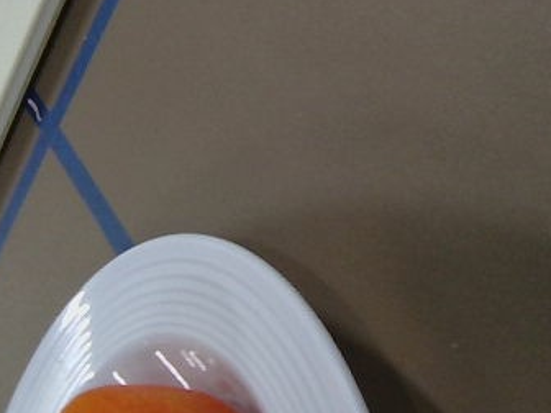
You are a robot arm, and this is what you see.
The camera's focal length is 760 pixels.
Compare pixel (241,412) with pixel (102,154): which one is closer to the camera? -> pixel (241,412)
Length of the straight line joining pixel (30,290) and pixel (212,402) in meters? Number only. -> 0.166
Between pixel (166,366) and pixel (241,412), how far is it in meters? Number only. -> 0.032
